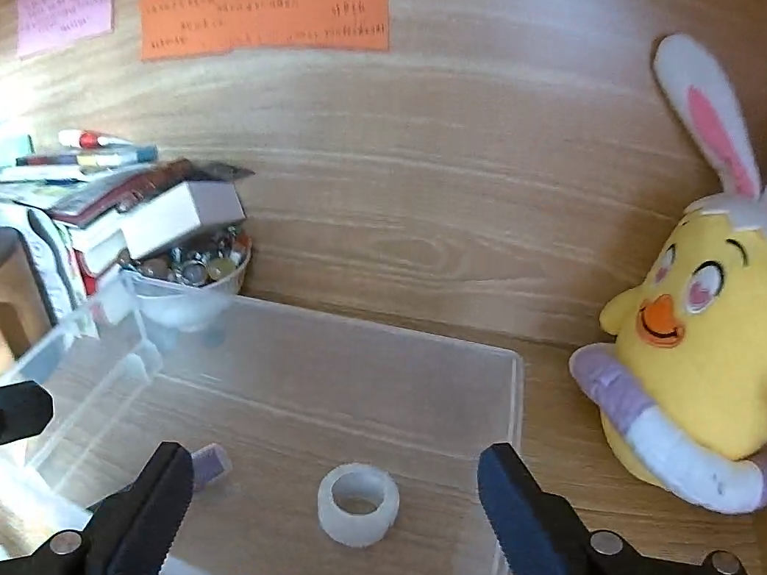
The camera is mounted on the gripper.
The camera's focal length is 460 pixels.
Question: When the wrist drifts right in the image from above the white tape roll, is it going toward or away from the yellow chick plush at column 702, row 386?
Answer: toward

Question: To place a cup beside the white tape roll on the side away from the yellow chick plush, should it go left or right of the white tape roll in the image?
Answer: left

